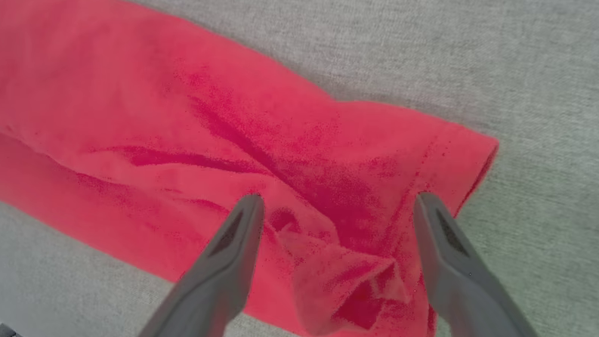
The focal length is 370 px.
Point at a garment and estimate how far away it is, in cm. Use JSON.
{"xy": [60, 94], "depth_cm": 17.4}
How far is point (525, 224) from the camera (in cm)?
13.5
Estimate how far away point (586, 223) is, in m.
0.13
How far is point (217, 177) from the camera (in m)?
0.14
